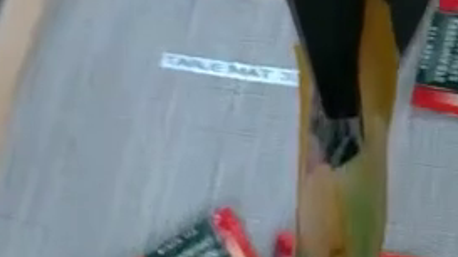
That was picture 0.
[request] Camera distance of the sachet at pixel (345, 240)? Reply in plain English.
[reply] The z-distance from the camera to the sachet at pixel (345, 240) is 8.1 cm.
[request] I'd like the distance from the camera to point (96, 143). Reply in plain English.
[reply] The z-distance from the camera to point (96, 143) is 33.3 cm.
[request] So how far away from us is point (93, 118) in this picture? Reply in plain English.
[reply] Point (93, 118) sits 34.1 cm from the camera.
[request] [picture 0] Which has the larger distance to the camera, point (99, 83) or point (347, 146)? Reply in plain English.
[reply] Ranking point (99, 83) and point (347, 146) by depth, the farther comes out as point (99, 83).
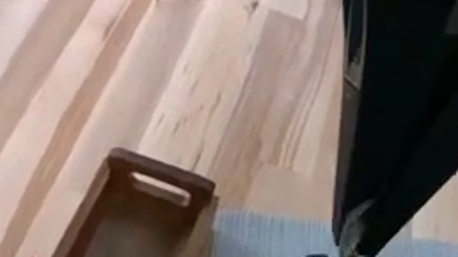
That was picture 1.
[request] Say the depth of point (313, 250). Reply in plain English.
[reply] Seen from the camera, point (313, 250) lies at a depth of 41.7 cm.
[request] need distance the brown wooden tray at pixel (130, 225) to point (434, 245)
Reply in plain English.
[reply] The segment joining the brown wooden tray at pixel (130, 225) and point (434, 245) has a length of 23.1 cm.
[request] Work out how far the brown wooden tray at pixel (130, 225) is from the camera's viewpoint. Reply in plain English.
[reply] Seen from the camera, the brown wooden tray at pixel (130, 225) lies at a depth of 40.2 cm.
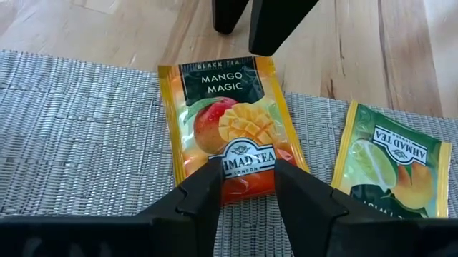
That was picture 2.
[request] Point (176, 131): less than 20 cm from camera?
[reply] Yes.
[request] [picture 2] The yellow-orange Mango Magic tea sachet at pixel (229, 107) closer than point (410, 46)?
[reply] Yes.
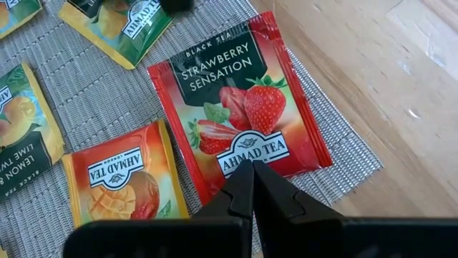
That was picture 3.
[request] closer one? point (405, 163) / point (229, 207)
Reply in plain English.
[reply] Measured from the camera, the closer of point (405, 163) and point (229, 207) is point (229, 207).
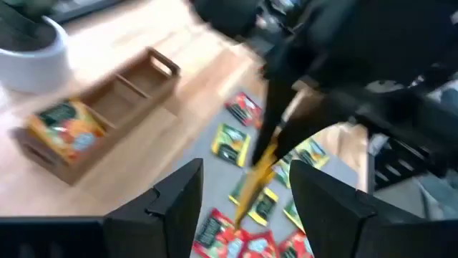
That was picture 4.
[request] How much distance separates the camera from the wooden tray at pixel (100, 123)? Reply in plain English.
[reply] The estimated depth of the wooden tray at pixel (100, 123) from the camera is 32.4 cm.
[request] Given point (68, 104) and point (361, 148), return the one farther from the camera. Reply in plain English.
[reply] Between point (68, 104) and point (361, 148), the one lying at greater depth is point (361, 148).
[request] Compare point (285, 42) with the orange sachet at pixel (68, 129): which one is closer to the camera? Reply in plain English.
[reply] Point (285, 42) and the orange sachet at pixel (68, 129) differ in depth, and the closer of them is point (285, 42).
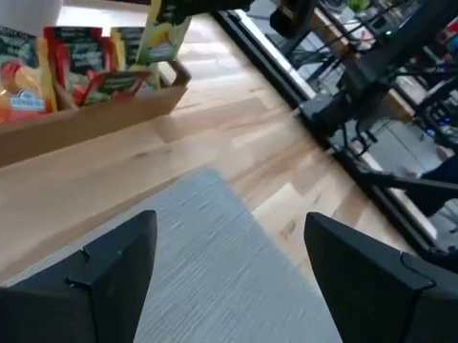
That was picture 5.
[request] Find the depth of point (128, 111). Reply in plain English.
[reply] In camera coordinates, point (128, 111) has a depth of 33.6 cm.
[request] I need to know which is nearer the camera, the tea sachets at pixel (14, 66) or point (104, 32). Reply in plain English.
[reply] In the comparison between the tea sachets at pixel (14, 66) and point (104, 32), the closer to the camera is the tea sachets at pixel (14, 66).
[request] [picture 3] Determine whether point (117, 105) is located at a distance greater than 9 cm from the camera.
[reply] Yes.
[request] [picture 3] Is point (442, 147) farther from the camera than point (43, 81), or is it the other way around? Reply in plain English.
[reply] For point (442, 147) versus point (43, 81), the deeper object is point (43, 81).
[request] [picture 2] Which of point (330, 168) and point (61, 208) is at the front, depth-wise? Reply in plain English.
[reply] Between point (330, 168) and point (61, 208), the lens is nearest to point (61, 208).
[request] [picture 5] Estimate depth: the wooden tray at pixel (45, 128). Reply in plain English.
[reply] The range from the camera to the wooden tray at pixel (45, 128) is 25.3 cm.
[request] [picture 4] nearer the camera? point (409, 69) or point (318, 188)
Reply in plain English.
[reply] From the camera's viewpoint, the closer of point (409, 69) and point (318, 188) is point (318, 188).
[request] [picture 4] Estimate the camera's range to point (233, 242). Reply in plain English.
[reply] The camera sees point (233, 242) at a depth of 35.3 cm.
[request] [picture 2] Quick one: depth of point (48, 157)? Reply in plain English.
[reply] The camera is separated from point (48, 157) by 10.7 cm.
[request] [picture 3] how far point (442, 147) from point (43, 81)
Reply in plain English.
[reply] distance from point (442, 147) to point (43, 81) is roughly 31.5 cm
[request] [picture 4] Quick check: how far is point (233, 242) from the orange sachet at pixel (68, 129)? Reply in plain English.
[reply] The segment joining point (233, 242) and the orange sachet at pixel (68, 129) has a length of 27.8 cm.
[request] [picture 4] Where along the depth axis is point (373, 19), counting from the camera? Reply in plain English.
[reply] Point (373, 19) lies at roughly 10.7 cm from the camera.
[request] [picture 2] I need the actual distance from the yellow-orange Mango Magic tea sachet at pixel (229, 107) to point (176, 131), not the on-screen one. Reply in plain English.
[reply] The segment joining the yellow-orange Mango Magic tea sachet at pixel (229, 107) and point (176, 131) has a length of 2.8 cm.
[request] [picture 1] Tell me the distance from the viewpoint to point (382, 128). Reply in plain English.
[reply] Point (382, 128) lies at roughly 11.6 cm from the camera.
